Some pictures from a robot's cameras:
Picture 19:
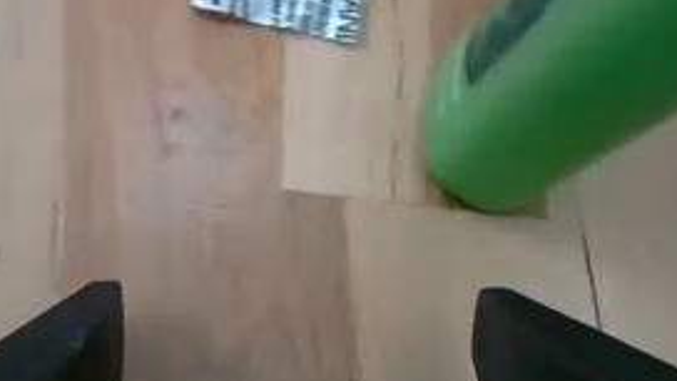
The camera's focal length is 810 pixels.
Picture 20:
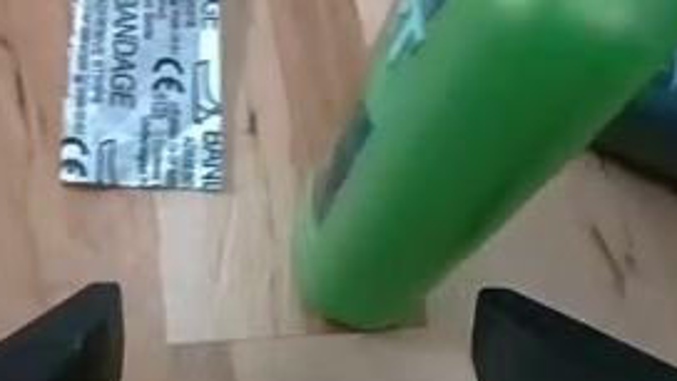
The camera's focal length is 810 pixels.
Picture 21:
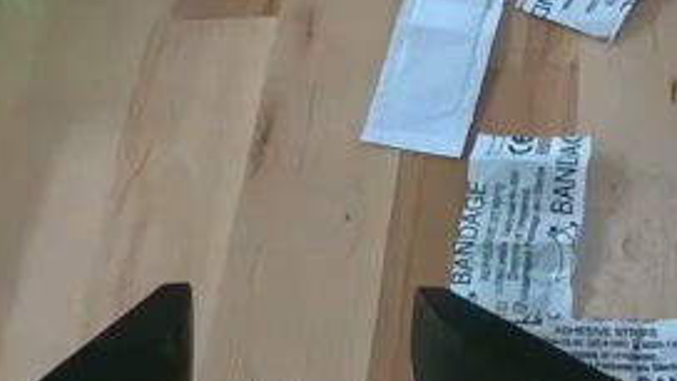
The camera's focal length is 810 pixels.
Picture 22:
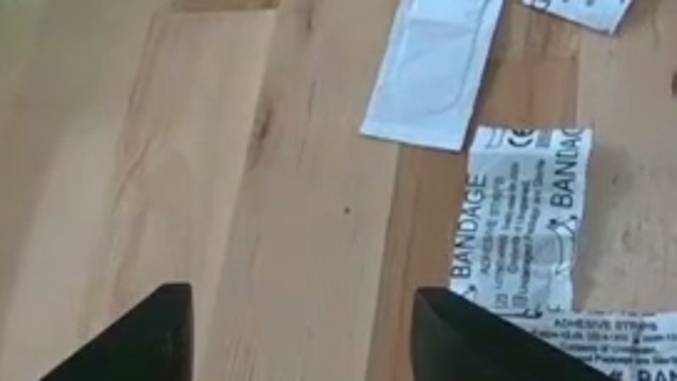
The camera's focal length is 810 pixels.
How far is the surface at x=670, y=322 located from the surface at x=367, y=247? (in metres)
Estimated: 0.072 m.
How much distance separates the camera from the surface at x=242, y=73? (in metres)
That's 0.248 m.
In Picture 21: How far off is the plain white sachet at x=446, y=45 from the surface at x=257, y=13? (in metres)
Approximately 0.063 m.
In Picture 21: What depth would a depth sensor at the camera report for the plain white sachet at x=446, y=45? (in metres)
Its depth is about 0.234 m.
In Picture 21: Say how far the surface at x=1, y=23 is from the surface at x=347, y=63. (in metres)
Estimated: 0.136 m.
